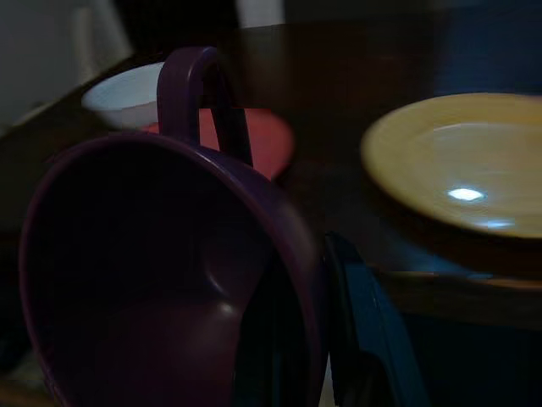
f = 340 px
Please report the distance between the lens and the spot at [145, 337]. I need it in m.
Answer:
0.115
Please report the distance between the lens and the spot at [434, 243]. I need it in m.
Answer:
0.222
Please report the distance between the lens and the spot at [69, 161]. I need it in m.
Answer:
0.073
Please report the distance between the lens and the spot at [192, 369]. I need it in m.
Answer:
0.115
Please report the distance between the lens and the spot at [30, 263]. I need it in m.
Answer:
0.082
